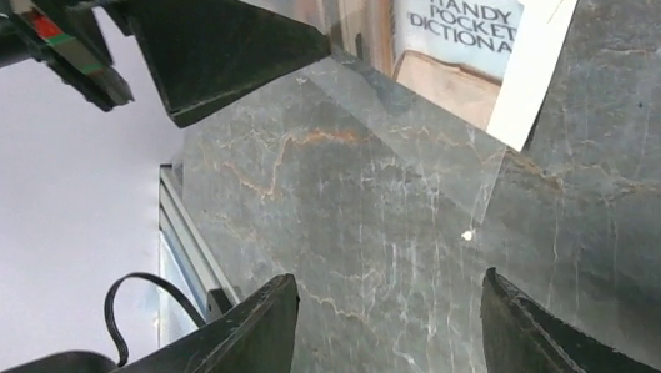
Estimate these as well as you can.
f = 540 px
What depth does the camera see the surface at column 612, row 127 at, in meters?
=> Approximately 0.128 m.
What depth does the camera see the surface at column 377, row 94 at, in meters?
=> Approximately 0.221 m.
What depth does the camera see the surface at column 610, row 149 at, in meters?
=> Approximately 0.129 m.
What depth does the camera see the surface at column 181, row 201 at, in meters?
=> Approximately 0.528 m.
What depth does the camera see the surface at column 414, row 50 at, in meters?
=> Approximately 0.196 m.
